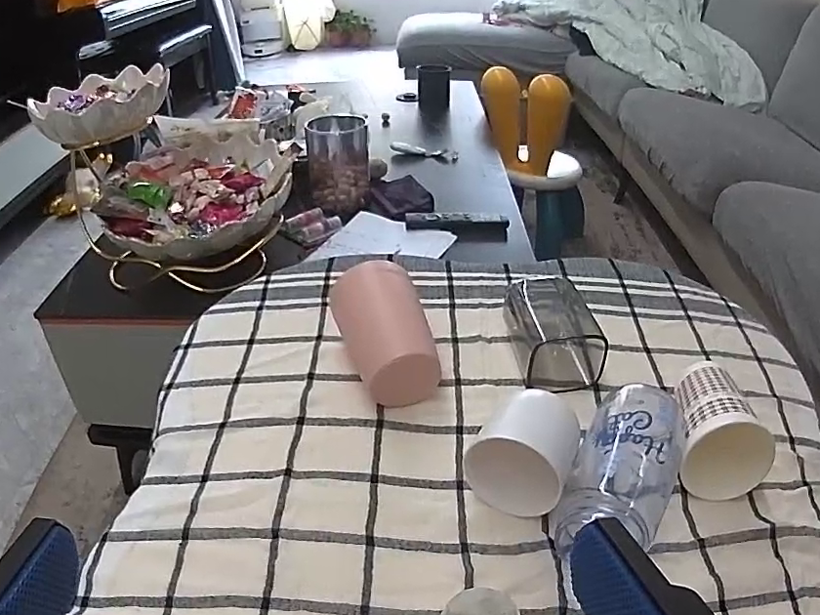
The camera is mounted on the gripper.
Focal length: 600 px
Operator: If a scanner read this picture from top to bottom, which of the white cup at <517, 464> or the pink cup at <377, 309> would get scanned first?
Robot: The pink cup
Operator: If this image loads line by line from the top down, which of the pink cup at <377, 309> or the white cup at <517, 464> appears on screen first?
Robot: The pink cup
